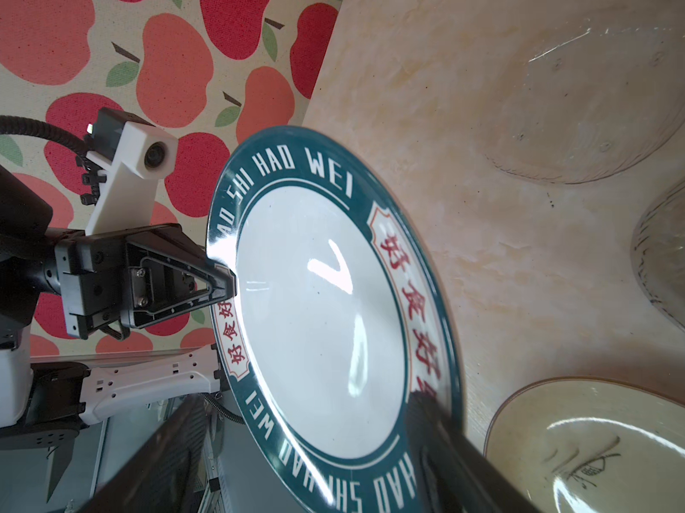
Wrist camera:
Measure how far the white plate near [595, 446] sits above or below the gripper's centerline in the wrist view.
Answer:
139 millimetres down
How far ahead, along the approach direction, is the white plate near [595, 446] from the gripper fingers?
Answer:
around 66 millimetres
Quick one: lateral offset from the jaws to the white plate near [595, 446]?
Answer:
223 millimetres to the right
